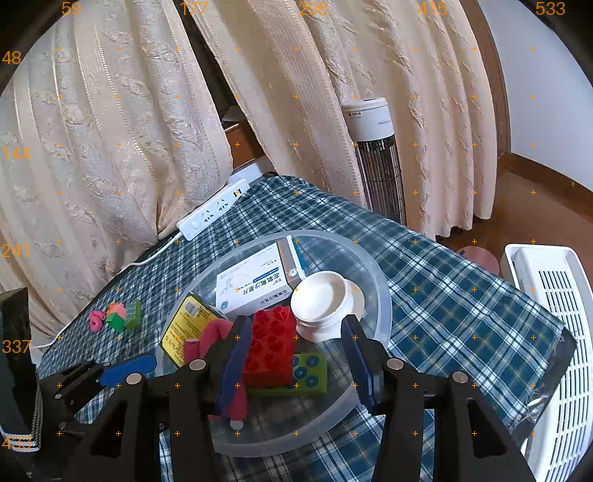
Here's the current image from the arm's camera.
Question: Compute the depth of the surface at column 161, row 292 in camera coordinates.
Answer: ~33.8 cm

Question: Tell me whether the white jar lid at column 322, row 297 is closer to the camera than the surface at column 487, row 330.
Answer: No

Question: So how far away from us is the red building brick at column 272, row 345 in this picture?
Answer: ~14.7 cm

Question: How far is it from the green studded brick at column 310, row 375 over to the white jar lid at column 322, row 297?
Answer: ~7.0 cm

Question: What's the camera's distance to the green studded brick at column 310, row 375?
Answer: ~14.4 cm

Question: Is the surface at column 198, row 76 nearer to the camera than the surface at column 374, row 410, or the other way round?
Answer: The surface at column 374, row 410

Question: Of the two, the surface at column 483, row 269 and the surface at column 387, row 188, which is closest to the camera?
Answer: The surface at column 483, row 269

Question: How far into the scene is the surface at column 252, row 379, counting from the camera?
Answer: ~14.1 cm

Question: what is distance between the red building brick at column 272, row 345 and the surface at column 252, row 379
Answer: ~3.0 cm

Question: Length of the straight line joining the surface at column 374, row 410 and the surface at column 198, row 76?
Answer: ~53.5 cm

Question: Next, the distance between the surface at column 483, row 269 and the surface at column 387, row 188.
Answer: ~47.9 cm

